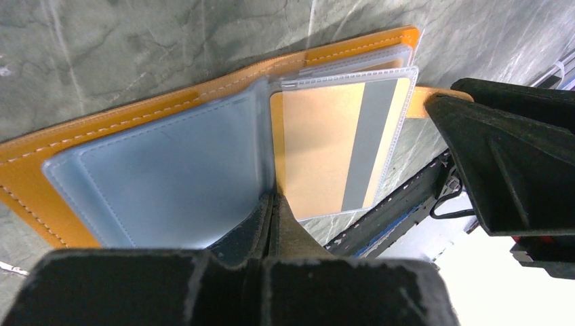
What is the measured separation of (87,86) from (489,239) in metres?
0.98

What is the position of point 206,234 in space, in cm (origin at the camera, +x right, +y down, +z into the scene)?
(-3.6, 3.2, 13.2)

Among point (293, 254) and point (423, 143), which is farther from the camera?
point (423, 143)

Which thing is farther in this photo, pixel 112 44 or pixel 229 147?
pixel 229 147

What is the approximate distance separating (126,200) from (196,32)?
0.06 m

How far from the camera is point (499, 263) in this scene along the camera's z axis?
779 mm

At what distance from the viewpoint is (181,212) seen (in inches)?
4.57

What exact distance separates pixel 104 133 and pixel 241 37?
0.05 meters

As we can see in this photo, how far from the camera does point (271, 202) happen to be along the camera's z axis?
127 millimetres

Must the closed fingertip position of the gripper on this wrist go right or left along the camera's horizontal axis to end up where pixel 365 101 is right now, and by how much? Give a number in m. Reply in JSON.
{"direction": "right", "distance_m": 0.037}

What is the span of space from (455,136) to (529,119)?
0.113 feet

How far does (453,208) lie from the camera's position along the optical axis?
0.46m

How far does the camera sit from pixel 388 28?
0.434 ft

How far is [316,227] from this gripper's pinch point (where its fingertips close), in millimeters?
75

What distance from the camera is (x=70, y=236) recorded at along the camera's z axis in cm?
9.8

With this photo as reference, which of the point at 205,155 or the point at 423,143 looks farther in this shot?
the point at 423,143

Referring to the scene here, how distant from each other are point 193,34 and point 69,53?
0.104 feet

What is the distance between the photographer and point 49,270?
1.29 inches

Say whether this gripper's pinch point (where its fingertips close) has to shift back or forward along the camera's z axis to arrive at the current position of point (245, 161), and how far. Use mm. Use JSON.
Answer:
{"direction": "back", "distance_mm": 29}

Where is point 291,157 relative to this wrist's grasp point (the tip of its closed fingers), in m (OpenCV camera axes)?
(0.008, -0.021, -0.020)

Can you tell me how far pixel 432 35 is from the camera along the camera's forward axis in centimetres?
15.5

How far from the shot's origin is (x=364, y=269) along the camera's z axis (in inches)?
1.29

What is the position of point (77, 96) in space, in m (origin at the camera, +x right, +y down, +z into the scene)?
(-0.056, -0.018, 0.077)

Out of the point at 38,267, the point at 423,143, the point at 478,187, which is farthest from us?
the point at 423,143

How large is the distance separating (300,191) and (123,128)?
0.278 ft

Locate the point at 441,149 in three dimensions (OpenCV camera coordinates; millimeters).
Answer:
(143, -15, 269)

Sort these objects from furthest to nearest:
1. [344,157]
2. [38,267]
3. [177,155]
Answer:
[344,157]
[177,155]
[38,267]
